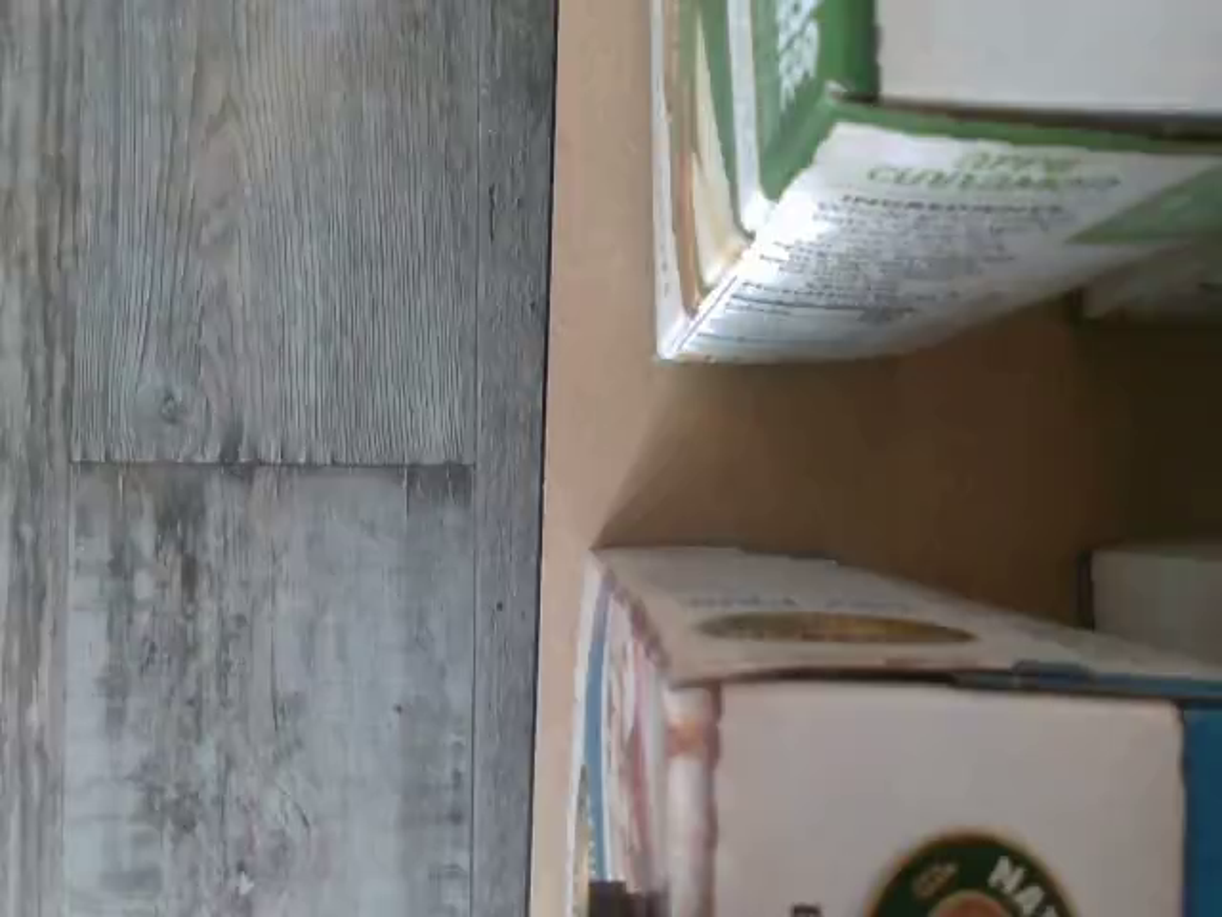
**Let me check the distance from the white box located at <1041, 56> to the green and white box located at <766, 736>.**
Roughly 65 mm.

